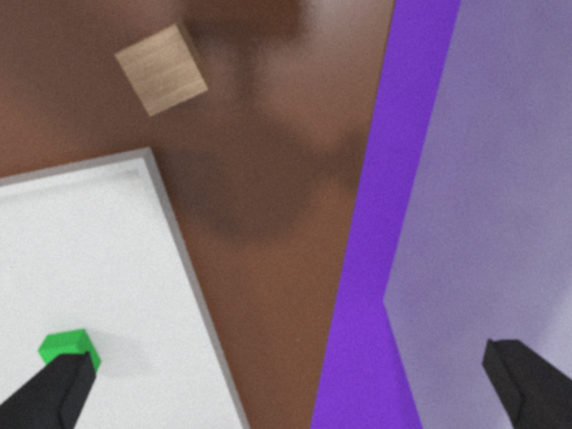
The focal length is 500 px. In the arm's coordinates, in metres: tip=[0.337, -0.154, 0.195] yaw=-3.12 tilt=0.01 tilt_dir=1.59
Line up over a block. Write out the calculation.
Block: pixel (164, 68)
Spot straight below the gripper: (280, 99)
Gap right in the image ≈ -0.069 m
Gap up in the image ≈ 0.027 m
Image right, in the arm's axes = (cos(yaw), sin(yaw)) = (cos(-3.12), sin(-3.12)) = (-1.000, -0.022)
Image up, in the arm's axes = (-sin(yaw), cos(yaw)) = (0.022, -1.000)
Move = gap right × image right + gap up × image up = -0.069 × (-1.000, -0.022) + 0.027 × (0.022, -1.000) = (0.070, -0.025) m
Goal = tip + move = (0.337, -0.154) + (0.070, -0.025) = (0.407, -0.179) m
Length of the move = √(0.070² + (-0.025)²) = 0.074 m
Lined up to begin with (within 0.02 m)? 0.074 ≥ 0.02, so no
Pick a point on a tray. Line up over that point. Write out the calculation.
Tray: pixel (51, 278)
Spot straight below the gripper: (280, 99)
Gap right in the image ≈ -0.187 m
Gap up in the image ≈ -0.133 m
Image right, in the arm's axes = (cos(yaw), sin(yaw)) = (cos(-3.12), sin(-3.12)) = (-1.000, -0.022)
Image up, in the arm's axes = (-sin(yaw), cos(yaw)) = (0.022, -1.000)
Move = gap right × image right + gap up × image up = -0.187 × (-1.000, -0.022) + (-0.133) × (0.022, -1.000) = (0.184, 0.137) m
Goal = tip + move = (0.337, -0.154) + (0.184, 0.137) = (0.521, -0.017) m
Length of the move = √(0.184² + 0.137²) = 0.229 m
Lined up to begin with (within 0.02 m)? 0.229 ≥ 0.02, so no
